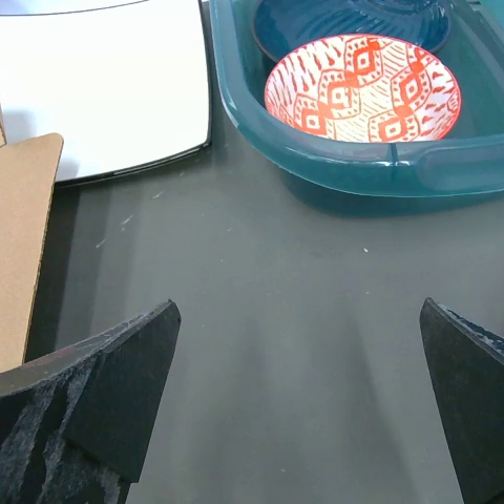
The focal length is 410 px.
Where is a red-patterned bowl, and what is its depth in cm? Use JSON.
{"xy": [362, 88], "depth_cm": 29.3}
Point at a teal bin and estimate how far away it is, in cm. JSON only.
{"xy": [437, 158], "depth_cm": 18.8}
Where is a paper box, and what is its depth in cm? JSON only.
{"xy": [5, 242], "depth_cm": 22.0}
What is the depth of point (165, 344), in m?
0.137
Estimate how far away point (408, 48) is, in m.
0.273
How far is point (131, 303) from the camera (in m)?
0.240
